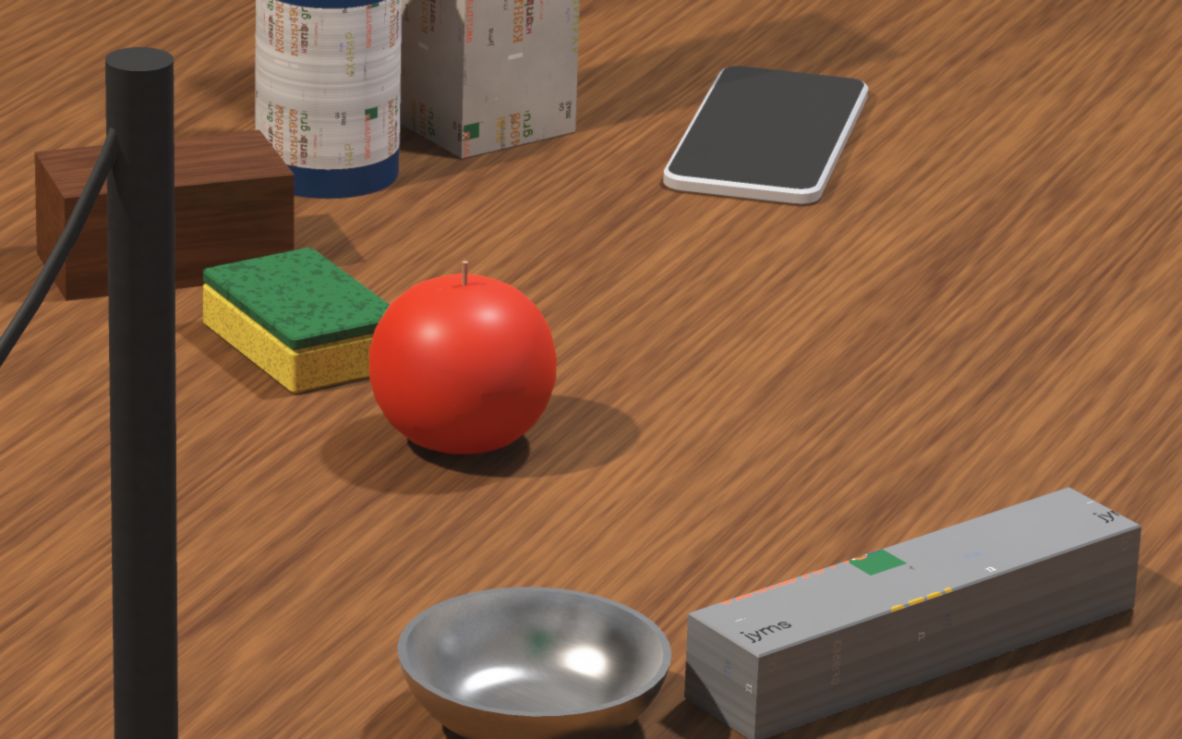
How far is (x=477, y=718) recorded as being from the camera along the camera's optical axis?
5.328ft

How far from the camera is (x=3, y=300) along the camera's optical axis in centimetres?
201.2

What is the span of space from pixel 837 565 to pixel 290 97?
50.1 cm

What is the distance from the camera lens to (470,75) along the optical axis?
216.6 centimetres

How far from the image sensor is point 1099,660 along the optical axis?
1.74m

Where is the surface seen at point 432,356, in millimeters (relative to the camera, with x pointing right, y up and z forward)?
(-64, 5, 1842)

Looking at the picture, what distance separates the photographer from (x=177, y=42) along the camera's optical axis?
231.6cm

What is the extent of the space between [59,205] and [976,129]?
48.9cm

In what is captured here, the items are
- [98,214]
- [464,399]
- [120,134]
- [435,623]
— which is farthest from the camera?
[98,214]

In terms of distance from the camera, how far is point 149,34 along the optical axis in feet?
7.62

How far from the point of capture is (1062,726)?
1.69 metres

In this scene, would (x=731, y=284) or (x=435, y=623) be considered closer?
(x=435, y=623)

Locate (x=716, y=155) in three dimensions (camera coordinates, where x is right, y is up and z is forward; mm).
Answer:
(60, 103, 2175)

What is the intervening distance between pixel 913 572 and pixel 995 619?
0.125 ft

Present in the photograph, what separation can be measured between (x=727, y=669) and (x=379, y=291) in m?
0.42

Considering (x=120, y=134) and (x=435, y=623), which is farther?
(x=435, y=623)

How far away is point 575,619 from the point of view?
1706 millimetres
